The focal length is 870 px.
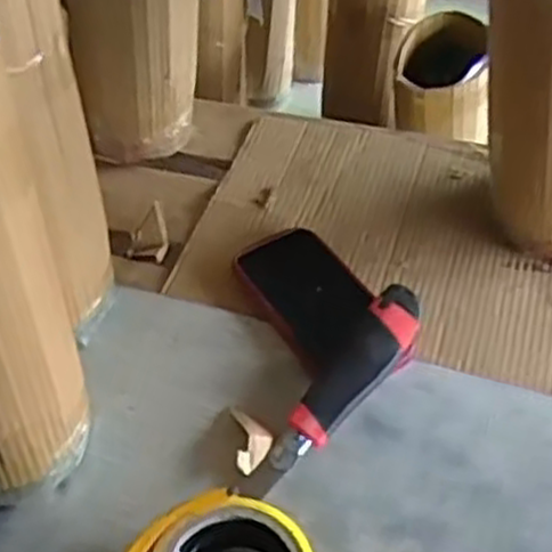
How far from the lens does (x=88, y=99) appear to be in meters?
0.773

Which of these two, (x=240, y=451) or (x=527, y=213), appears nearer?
(x=240, y=451)

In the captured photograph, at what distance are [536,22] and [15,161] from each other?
335 mm

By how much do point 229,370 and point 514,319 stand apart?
21.8cm

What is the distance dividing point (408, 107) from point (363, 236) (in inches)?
13.09

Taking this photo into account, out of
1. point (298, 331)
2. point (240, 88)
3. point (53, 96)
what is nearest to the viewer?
point (53, 96)

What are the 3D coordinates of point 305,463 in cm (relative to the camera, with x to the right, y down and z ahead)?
(1.9, 12.6, 60.3)

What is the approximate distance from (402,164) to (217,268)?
20.7 centimetres

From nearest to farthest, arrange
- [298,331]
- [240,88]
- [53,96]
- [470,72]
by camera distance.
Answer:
[53,96]
[298,331]
[470,72]
[240,88]

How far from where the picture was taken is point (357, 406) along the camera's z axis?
0.626 m

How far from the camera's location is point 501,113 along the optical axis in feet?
2.198

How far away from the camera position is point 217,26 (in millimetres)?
1120

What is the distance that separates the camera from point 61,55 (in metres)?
0.533

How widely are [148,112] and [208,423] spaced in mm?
293

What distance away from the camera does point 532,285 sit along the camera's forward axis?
70.3 cm

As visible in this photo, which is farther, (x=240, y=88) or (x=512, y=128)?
(x=240, y=88)

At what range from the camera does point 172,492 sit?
59.3 centimetres

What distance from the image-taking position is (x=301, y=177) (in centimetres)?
78.9

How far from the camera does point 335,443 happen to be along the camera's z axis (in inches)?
24.21

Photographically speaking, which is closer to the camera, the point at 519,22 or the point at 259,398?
the point at 519,22

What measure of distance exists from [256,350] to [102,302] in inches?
5.11

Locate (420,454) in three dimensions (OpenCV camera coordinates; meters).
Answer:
(0.096, 0.119, 0.608)

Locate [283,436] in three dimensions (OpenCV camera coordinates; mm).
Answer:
(4, 109, 607)
